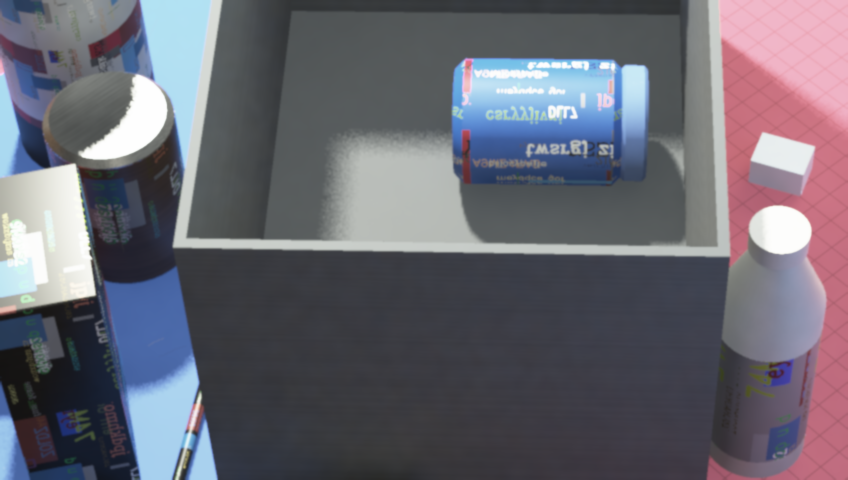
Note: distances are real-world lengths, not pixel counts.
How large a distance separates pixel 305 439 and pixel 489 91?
254 mm

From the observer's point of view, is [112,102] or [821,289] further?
[112,102]

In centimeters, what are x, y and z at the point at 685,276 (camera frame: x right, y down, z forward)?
(12.2, 1.7, 107.8)

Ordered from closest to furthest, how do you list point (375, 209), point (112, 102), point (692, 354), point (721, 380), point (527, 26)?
point (692, 354) < point (721, 380) < point (112, 102) < point (375, 209) < point (527, 26)

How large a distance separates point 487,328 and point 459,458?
0.114m

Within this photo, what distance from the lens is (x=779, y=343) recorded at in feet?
3.794

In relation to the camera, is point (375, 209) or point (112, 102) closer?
point (112, 102)

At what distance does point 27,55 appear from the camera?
132.7cm

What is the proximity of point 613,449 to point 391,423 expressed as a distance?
0.380 ft

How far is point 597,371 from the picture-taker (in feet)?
3.738

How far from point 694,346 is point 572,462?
118mm

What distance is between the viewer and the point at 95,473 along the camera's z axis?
4.066 ft

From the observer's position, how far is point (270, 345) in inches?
44.75

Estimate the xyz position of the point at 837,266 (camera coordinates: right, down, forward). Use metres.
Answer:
(0.241, 0.015, 1.341)

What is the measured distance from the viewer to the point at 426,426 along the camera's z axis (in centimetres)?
118.4

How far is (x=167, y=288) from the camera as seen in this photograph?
134.7 cm

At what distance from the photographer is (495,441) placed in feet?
3.908
